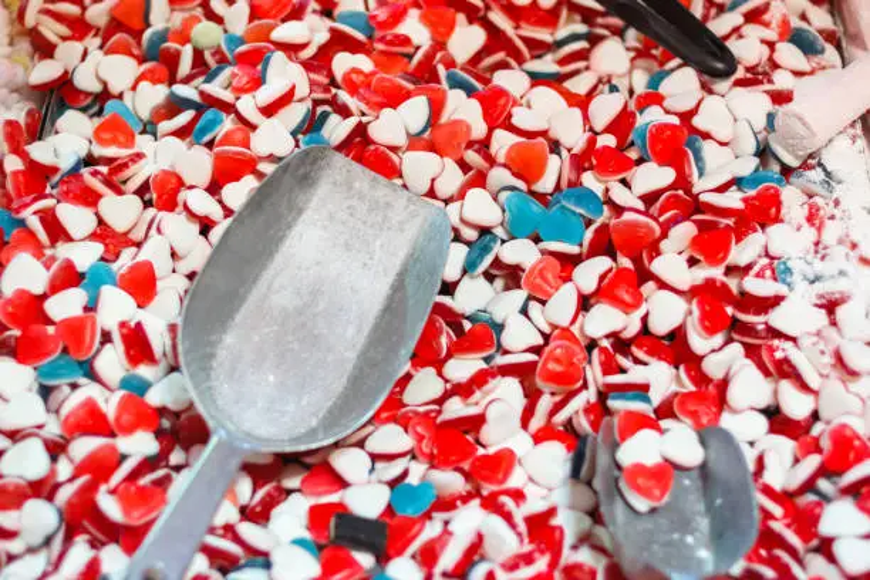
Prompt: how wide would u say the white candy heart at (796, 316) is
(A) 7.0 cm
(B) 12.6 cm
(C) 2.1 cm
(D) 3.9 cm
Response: (C)

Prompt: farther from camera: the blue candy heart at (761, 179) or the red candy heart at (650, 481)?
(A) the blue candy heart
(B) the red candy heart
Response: (A)

